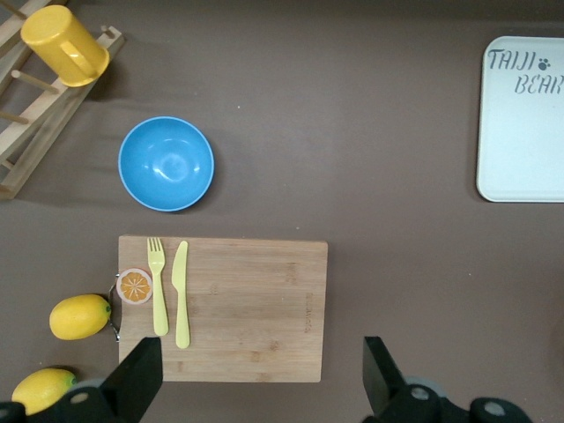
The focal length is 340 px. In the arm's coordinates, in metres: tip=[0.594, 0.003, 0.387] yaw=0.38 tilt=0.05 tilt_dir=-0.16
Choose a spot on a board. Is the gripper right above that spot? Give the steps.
Board: at (247, 309)
Going straight down, the gripper lands at: (268, 226)
Offset right in the picture ≈ -0.037 m
Offset up in the picture ≈ -0.131 m
Picture right, in the arm's axes = (cos(yaw), sin(yaw)) = (cos(0.38), sin(0.38)) = (0.929, 0.371)
Picture up, in the arm's axes = (-sin(yaw), cos(yaw)) = (-0.371, 0.929)
Move = offset right × picture right + offset up × picture up = -0.037 × (0.929, 0.371) + (-0.131) × (-0.371, 0.929) = (0.014, -0.135) m
Target = tip + move = (0.594, 0.003) + (0.014, -0.135) = (0.608, -0.132) m
Distance to move = √(0.014² + (-0.135)²) = 0.136 m
Lined up (within 0.02 m)? 0.136 ≥ 0.02, so no
